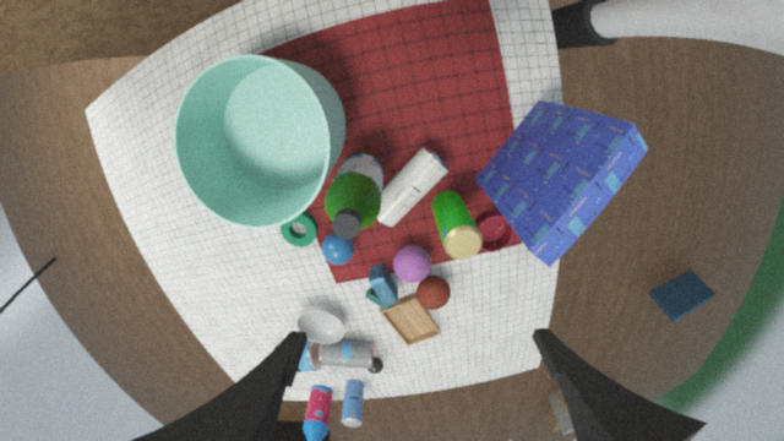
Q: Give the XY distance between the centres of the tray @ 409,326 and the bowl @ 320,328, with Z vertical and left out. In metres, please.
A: 0.194 metres.
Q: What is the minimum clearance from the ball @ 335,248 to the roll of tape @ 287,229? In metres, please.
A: 0.017 metres.
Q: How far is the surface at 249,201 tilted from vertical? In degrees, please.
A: 1 deg.
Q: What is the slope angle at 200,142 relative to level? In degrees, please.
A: 89 deg.
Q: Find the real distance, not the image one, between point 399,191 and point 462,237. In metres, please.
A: 0.118 metres.
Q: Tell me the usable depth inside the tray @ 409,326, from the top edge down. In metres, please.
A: 0.016 metres.
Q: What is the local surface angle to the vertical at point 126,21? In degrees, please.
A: 0 deg.
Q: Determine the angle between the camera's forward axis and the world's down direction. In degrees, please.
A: 27 deg.
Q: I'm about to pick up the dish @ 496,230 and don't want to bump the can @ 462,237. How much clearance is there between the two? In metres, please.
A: 0.033 metres.
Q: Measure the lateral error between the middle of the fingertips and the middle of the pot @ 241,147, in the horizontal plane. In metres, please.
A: 0.191 metres.
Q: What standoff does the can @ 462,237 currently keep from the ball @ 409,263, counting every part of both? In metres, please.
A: 0.056 metres.
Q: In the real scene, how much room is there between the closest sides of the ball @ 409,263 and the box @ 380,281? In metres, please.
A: 0.023 metres.
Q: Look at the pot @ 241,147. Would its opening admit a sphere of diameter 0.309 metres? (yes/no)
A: No.
